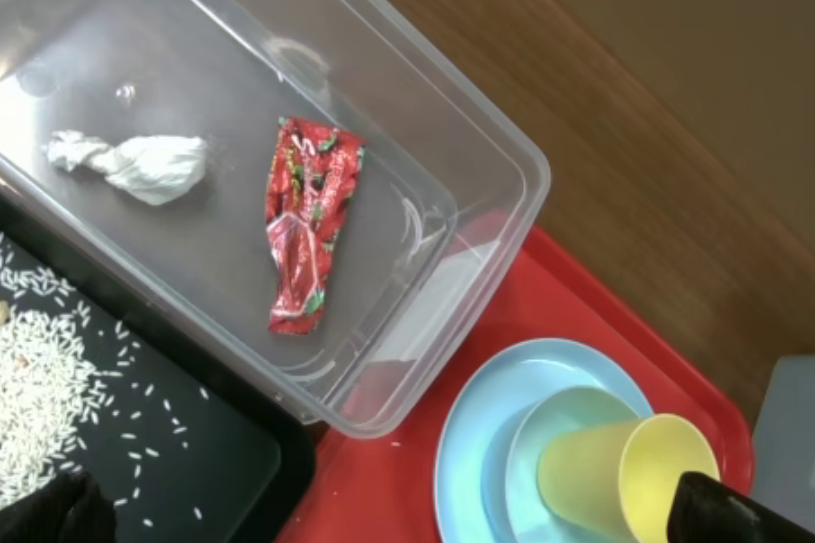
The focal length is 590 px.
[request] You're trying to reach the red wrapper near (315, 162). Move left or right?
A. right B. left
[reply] B
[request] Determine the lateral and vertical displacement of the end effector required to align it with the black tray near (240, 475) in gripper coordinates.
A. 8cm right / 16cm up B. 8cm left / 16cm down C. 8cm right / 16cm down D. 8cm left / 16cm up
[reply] B
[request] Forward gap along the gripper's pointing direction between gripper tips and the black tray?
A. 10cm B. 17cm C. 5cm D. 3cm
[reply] B
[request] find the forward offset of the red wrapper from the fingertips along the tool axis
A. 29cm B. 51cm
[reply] A
